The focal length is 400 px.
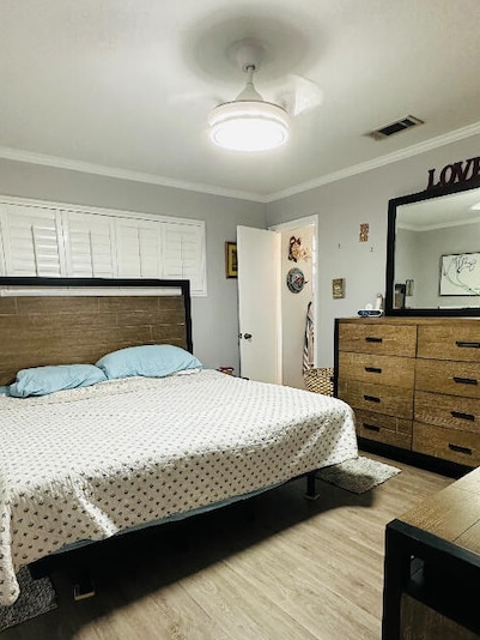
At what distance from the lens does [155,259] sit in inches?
161

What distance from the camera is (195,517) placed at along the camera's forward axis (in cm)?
186

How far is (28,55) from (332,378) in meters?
3.24

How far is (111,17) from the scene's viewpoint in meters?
1.94

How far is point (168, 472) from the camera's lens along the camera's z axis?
1.73 m

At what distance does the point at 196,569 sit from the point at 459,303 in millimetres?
2700

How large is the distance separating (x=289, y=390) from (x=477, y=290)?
5.28 feet

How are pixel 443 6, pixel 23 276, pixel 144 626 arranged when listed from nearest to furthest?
1. pixel 144 626
2. pixel 443 6
3. pixel 23 276

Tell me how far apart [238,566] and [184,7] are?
8.17 feet

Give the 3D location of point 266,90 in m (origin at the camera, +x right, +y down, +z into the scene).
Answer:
(0.15, -1.29, 2.58)

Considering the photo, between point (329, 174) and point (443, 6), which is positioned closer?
point (443, 6)

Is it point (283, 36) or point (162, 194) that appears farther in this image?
point (162, 194)

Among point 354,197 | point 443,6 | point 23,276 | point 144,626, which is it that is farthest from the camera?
point 354,197

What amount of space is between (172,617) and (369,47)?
109 inches

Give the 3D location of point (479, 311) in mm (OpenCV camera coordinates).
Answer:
(1797, -35, 3056)

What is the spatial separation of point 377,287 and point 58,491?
3179 mm

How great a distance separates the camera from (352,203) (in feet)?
13.2

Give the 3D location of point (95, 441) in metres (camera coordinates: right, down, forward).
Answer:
(-0.70, 0.60, 1.87)

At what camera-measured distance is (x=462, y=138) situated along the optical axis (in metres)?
3.22

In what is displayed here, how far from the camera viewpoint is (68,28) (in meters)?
2.00

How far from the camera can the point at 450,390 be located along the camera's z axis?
2801mm

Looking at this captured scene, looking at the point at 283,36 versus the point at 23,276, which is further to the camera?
the point at 23,276

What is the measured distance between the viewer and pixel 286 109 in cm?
280
